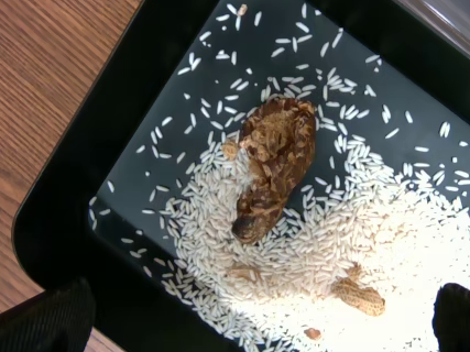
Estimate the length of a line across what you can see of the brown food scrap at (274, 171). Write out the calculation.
Real size: about 5.8 cm
Opposite edges: (270, 229), (281, 97)
Size in the image = sqrt((281 - 270)^2 + (229 - 97)^2) = 132 px
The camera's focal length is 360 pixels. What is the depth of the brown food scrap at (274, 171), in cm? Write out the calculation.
Distance from the camera = focal length * real size / size in the image = 360 * 5.8 / 132 = 15.8 cm
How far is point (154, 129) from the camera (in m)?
0.184
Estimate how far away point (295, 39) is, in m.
0.167
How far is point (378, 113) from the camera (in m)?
0.168
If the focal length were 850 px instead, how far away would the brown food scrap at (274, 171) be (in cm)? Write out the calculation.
Distance from the camera = focal length * real size / size in the image = 850 * 5.8 / 132 = 37.3 cm
